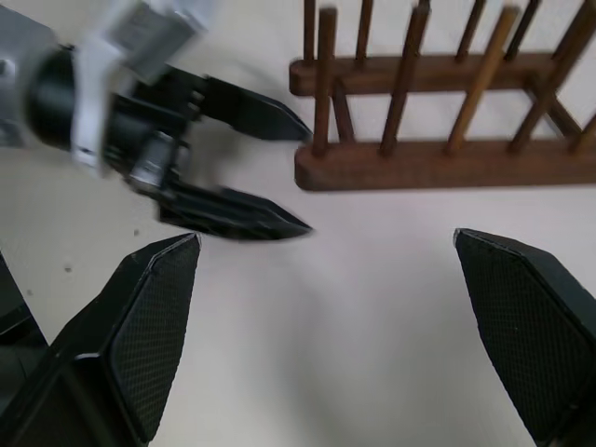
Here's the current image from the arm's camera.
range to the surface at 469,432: 5 inches.
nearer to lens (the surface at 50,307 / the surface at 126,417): The surface at 126,417.
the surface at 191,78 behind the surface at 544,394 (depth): 5 inches.
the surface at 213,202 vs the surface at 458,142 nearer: The surface at 213,202.
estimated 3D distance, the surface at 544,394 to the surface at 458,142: 7 inches.
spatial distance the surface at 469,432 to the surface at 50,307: 7 inches.
